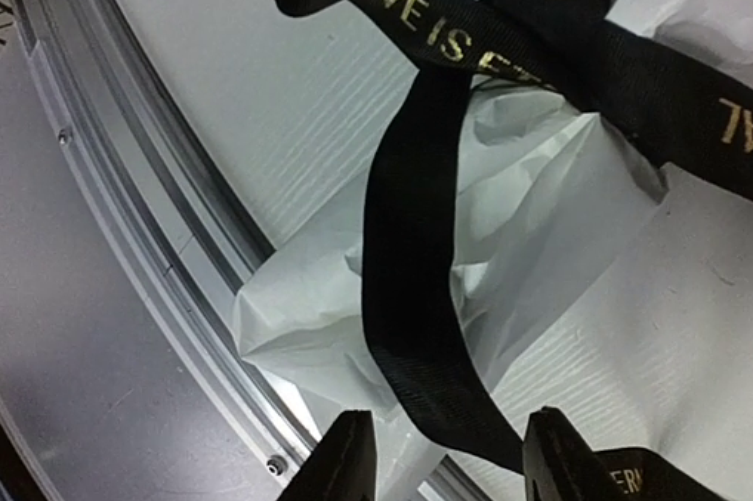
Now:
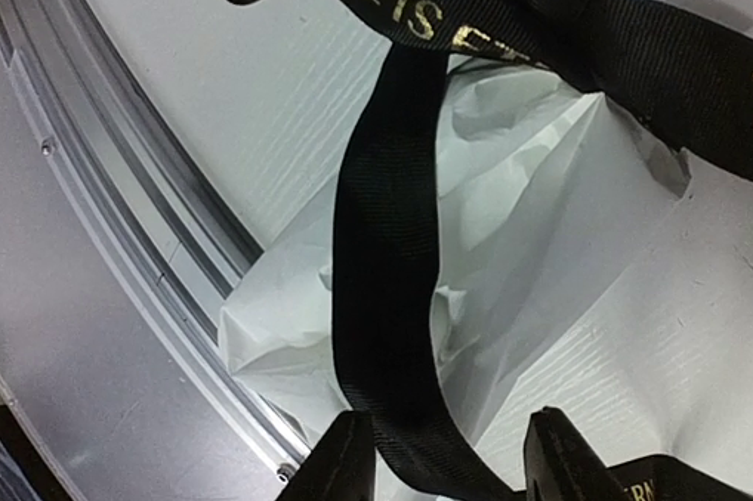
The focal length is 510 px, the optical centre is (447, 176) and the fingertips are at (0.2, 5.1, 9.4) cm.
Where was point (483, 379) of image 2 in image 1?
[487, 347]
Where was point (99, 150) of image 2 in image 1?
[118, 142]
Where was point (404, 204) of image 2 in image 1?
[428, 196]
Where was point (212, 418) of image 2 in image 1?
[206, 409]
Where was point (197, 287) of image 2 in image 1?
[206, 279]
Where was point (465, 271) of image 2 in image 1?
[474, 258]
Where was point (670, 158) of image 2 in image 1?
[652, 173]
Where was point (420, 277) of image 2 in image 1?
[440, 257]
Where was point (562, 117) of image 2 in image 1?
[563, 132]
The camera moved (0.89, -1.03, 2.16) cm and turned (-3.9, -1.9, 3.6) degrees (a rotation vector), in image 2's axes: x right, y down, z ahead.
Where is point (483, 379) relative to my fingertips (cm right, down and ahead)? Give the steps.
In image 1: (487, 347)
Lens distortion: small
Without the rotation = (487, 347) rotated by (3.9, 1.9, -3.6) degrees = (513, 306)
Parallax in y = 306 - 379 = -73 px
Pixels from centre = 306 - 176 = 130 px
Depth = (focal length * move down - pixels from centre * move ahead) / parallax = (510 * (-1.03) - 130 * 2.16) / (-73) = (-525.3 - 280.8) / (-73) = -806.1 / (-73) = 11.0 cm
Right of the camera: about 0.8 cm
Down from the camera: about 4.6 cm
Offset = (right, down, depth) - fingertips = (0.8, 4.6, 11.0) - (0.2, 5.1, 9.4) = (0.6, -0.5, 1.6) cm
Is that point where the fingertips would close? no
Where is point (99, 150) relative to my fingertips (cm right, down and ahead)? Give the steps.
In image 1: (118, 142)
Lens distortion: too large to triangulate
Depth by eye: about 24.0 cm
Right of the camera: about -19.5 cm
Down from the camera: about -1.5 cm
Offset = (right, down, depth) - fingertips = (-19.5, -1.5, 24.0) - (0.2, 5.1, 9.4) = (-19.7, -6.6, 14.6) cm
Is that point where the fingertips would close? no
